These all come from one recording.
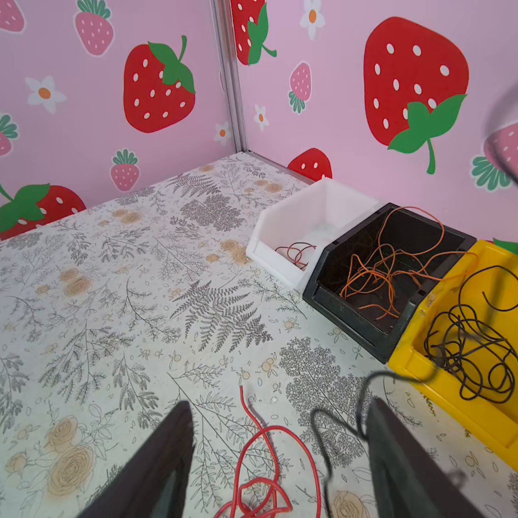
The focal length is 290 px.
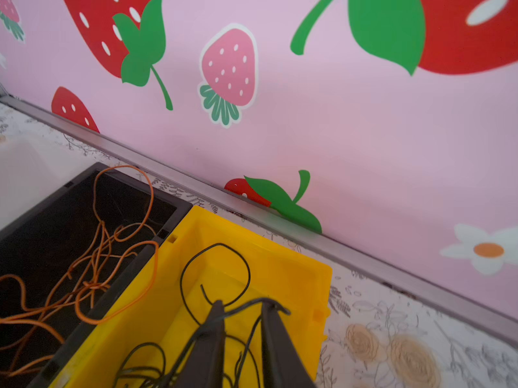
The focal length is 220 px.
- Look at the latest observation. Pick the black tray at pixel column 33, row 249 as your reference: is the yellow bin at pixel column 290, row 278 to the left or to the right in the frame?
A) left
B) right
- B
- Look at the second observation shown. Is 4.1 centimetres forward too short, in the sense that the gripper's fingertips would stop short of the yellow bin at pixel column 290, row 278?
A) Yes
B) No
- A
